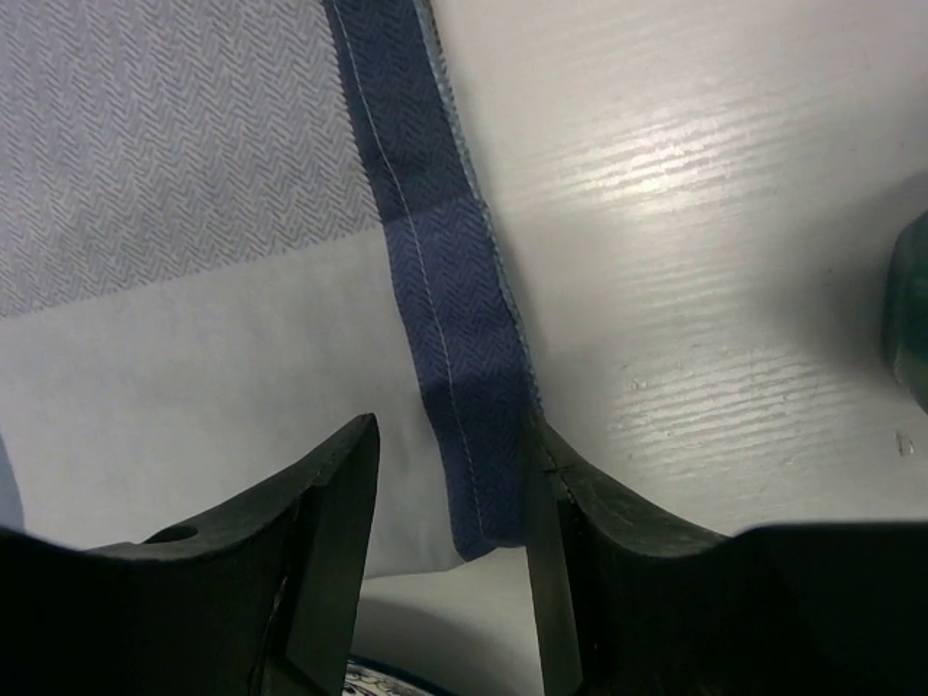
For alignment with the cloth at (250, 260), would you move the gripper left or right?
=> Left.
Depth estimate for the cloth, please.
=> 16.9 centimeters.
